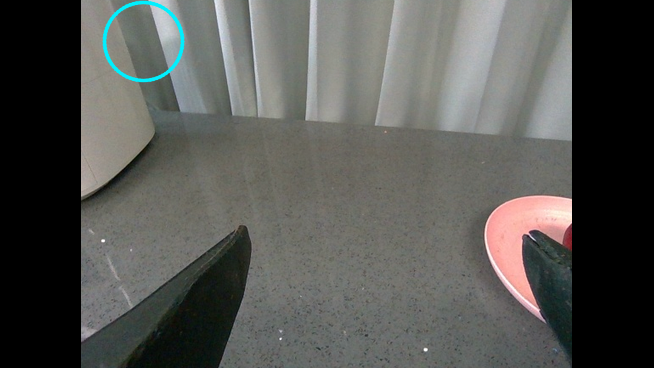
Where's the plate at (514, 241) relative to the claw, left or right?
right
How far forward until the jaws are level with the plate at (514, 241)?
25.0 centimetres
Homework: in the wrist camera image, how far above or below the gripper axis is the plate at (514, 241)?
down 22.7 centimetres
